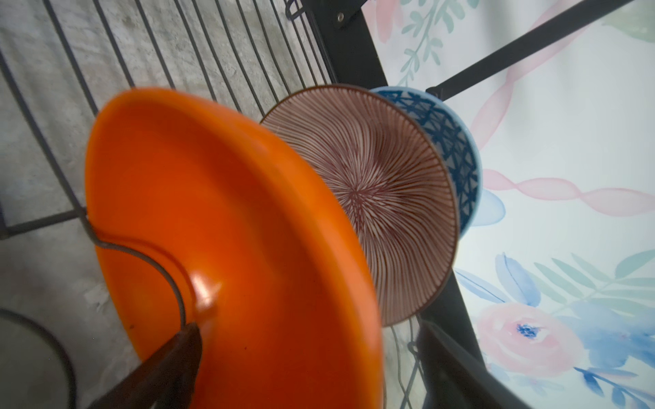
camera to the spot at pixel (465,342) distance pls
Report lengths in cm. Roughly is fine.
22 cm from the camera.
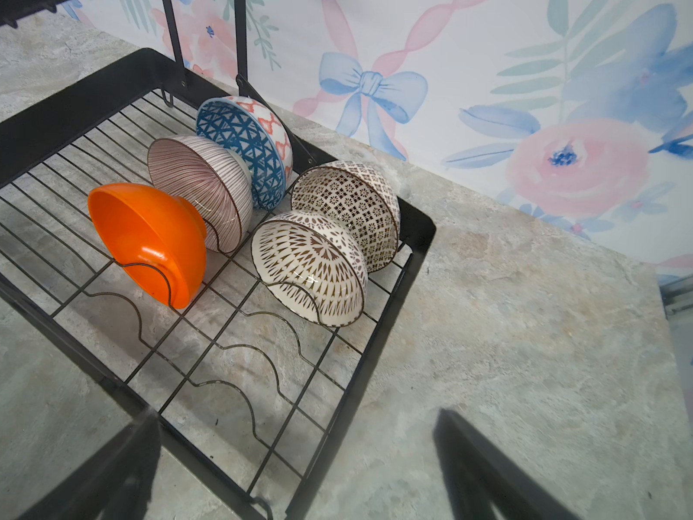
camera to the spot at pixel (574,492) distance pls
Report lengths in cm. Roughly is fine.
31 cm from the camera.
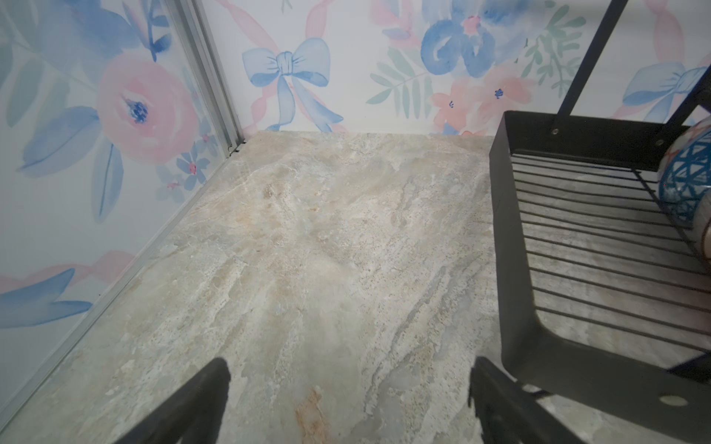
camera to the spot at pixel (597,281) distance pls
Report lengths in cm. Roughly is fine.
21 cm from the camera.
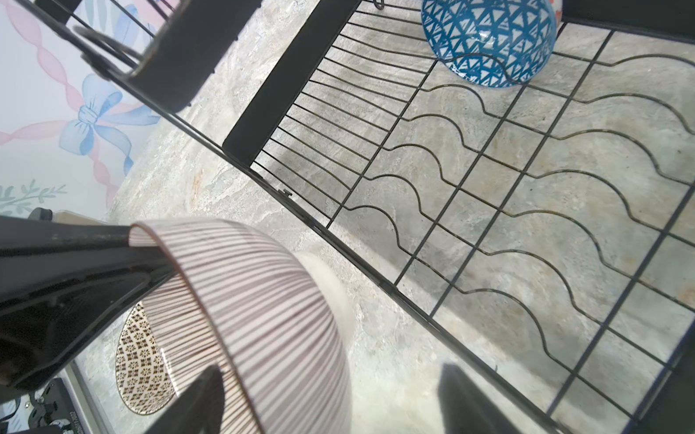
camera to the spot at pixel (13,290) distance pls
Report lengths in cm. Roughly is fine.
9 cm from the camera.
